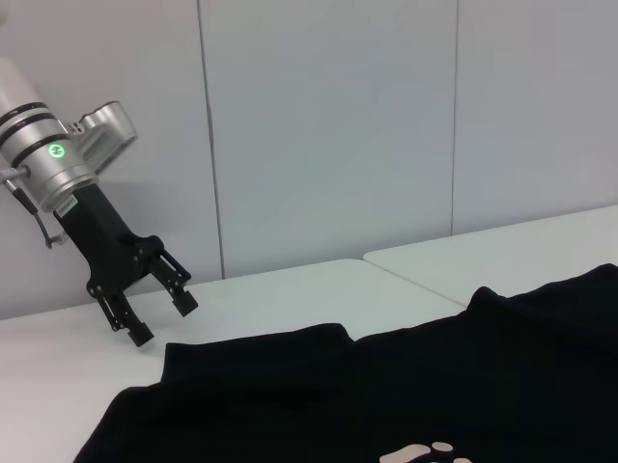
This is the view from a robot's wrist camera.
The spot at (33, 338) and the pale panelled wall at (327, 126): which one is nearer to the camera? The spot at (33, 338).
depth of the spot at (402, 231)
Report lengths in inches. 36.9 in.
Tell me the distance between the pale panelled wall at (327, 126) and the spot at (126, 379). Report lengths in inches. 18.1 in.
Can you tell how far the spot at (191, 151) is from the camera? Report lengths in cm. 76.8 cm.
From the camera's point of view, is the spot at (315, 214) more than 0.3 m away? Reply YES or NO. YES.
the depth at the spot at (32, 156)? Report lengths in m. 0.526 m.
